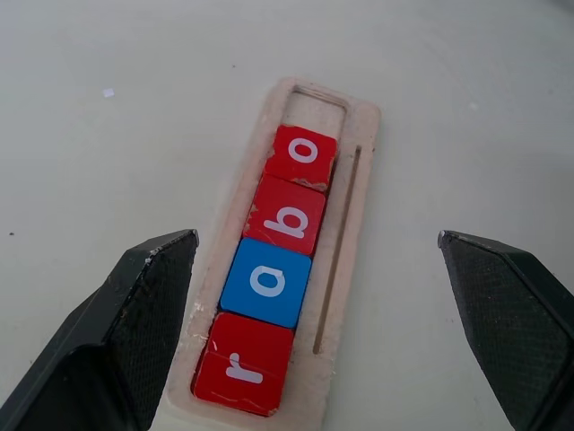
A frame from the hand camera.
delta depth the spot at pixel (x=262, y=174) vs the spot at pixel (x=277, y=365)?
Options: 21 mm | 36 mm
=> 36 mm
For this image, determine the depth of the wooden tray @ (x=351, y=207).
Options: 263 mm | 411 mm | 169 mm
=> 169 mm
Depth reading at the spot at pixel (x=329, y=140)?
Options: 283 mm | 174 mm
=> 174 mm
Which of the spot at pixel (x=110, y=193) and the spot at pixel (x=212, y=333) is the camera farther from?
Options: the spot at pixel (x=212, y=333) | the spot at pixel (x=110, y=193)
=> the spot at pixel (x=110, y=193)
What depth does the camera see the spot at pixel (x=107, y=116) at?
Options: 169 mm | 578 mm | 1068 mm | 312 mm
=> 169 mm
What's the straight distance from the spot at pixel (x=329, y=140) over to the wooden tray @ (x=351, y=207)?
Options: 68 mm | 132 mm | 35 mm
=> 35 mm
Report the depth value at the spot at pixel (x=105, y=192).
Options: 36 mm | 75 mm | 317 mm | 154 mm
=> 154 mm
